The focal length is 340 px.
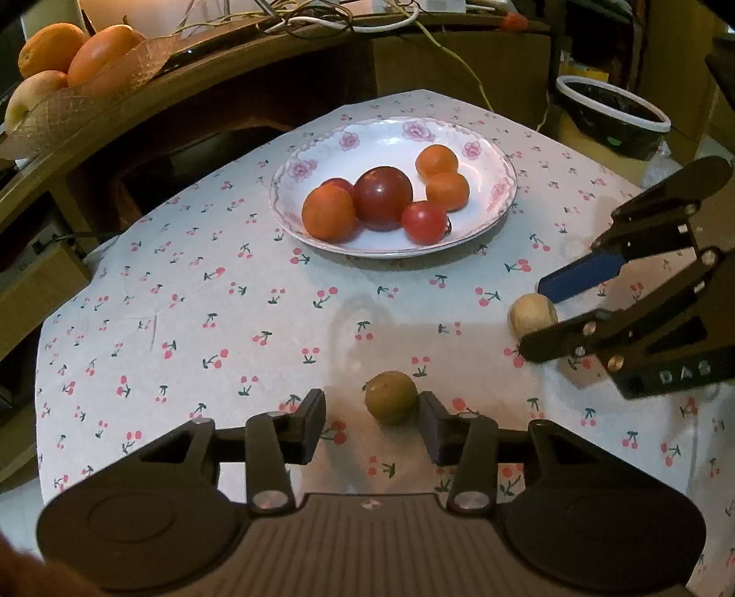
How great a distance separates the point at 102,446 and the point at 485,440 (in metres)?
0.22

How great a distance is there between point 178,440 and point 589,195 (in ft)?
1.07

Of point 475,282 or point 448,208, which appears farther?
point 448,208

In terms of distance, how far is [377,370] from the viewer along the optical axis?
180 mm

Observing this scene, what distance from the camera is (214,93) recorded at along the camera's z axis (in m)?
0.36

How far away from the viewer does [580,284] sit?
6.33 inches

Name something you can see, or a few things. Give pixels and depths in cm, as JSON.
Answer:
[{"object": "small round brownish-green fruit", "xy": [392, 396], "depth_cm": 14.1}]

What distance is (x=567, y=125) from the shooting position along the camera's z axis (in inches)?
20.01

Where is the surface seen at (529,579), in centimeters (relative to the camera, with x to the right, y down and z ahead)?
(2.5, 4.0, 3.7)

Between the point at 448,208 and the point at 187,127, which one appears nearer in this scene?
the point at 448,208

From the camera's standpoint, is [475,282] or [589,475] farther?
[475,282]

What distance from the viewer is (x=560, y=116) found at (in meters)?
0.53

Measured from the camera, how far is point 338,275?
0.22 m

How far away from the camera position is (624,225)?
0.457ft

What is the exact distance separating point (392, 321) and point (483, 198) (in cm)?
11.9

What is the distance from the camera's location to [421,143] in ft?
0.90

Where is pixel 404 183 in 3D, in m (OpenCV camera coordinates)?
(0.022, -0.087, 0.206)

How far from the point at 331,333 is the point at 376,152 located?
0.18 m
